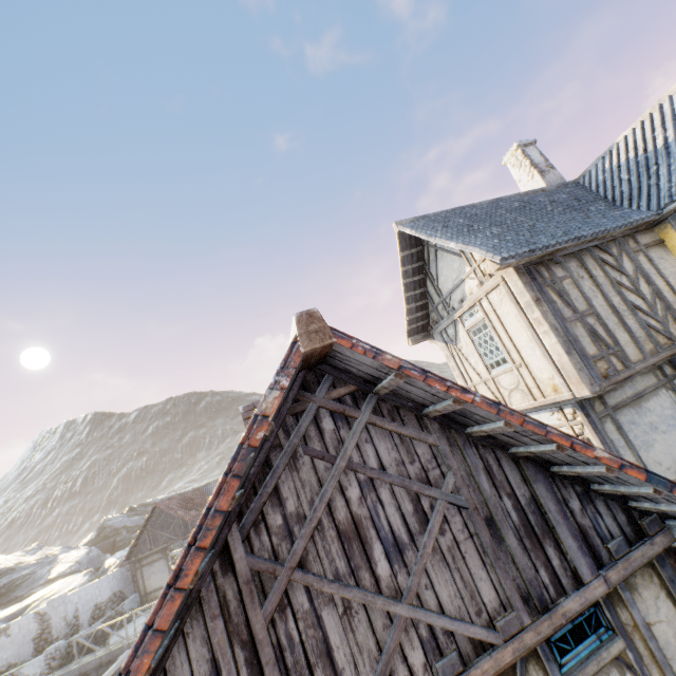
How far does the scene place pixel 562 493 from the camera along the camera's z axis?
3242mm

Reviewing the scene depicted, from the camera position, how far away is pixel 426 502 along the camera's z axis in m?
3.00

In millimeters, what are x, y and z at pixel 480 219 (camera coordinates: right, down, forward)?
(4023, -3365, 9570)

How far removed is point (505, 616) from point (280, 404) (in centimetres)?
254

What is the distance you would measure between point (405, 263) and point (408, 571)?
8.71m

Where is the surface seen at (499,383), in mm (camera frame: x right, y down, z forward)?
(4252, 1213, 8922)

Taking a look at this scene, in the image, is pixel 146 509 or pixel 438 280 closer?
pixel 438 280

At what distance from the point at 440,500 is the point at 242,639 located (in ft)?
6.08

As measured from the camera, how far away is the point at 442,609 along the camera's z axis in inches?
107

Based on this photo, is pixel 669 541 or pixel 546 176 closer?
pixel 669 541

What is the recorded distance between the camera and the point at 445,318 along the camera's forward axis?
33.9 feet

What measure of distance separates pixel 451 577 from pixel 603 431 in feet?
20.1

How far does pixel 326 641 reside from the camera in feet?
8.29

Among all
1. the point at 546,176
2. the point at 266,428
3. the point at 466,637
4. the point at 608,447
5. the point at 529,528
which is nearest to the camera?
the point at 266,428

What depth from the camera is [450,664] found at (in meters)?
2.57

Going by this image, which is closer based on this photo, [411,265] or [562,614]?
[562,614]

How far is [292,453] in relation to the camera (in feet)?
9.55

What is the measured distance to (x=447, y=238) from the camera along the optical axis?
840cm

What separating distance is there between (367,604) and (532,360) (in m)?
6.72

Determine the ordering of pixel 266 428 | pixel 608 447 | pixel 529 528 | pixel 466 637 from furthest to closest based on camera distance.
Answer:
1. pixel 608 447
2. pixel 529 528
3. pixel 466 637
4. pixel 266 428

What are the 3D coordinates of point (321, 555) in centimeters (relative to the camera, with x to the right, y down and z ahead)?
(-13, 174, 272)

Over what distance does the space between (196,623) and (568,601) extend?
9.88 feet

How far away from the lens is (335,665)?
2484 mm
